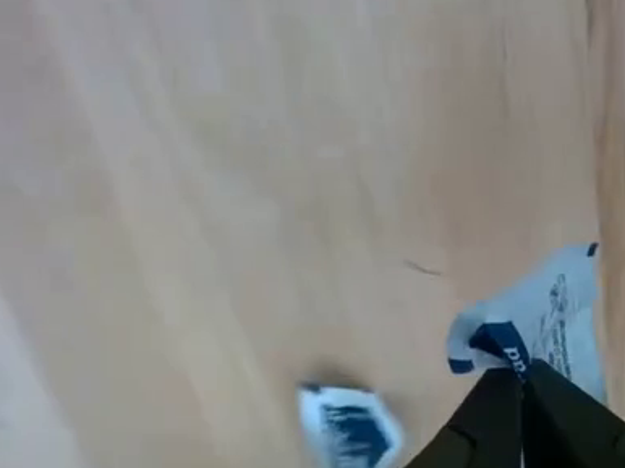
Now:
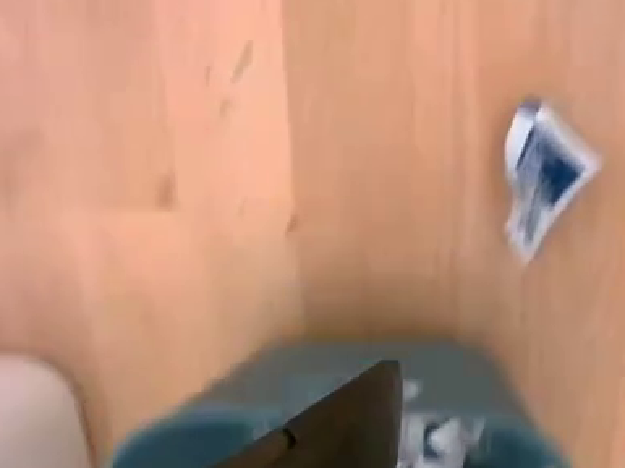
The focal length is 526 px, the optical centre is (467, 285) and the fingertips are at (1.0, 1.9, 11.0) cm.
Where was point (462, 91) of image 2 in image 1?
[239, 373]
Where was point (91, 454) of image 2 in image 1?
out of view
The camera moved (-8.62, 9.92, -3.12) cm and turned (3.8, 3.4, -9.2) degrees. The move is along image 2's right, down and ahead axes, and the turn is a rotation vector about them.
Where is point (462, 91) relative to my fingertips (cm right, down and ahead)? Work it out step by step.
In image 1: (239, 373)
Lens distortion: small
With the camera's turn undone = (239, 373) rotated by (-3.8, -3.4, 9.2) degrees = (184, 370)
Shift in y = 370 − 91 = 279 px
Pixels from centre = 370 − 285 = 85 px
Depth = (focal length × move down − pixels from centre × move ahead) / shift = (526 × 9.92 − 85 × (-3.12)) / 279 = (5217.92 − (-265.2)) / 279 = 5483.12 / 279 = 19.7 cm
Right of the camera = (x − centre x) × depth / focal length = (462 − 467) × 19.7 / 526 = -0.2 cm
Down from the camera = (y − centre y) × depth / focal length = (91 − 285) × 19.7 / 526 = -7.3 cm
Offset = (right, down, depth) − fingertips = (-0.2, -7.3, 19.7) − (1.0, 1.9, 11.0) = (-1.2, -9.2, 8.7) cm
Would closing now pinch that exact spot? no
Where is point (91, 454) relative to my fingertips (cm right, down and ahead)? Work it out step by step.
In image 1: out of view, so can't triangulate
Depth ≈ 24.4 cm
Right of the camera ≈ -17.7 cm
Down from the camera ≈ 7.9 cm
Offset = (right, down, depth) − fingertips = (-17.7, 7.9, 24.4) − (1.0, 1.9, 11.0) = (-18.7, 6.0, 13.4) cm
Would closing now pinch that exact spot? no
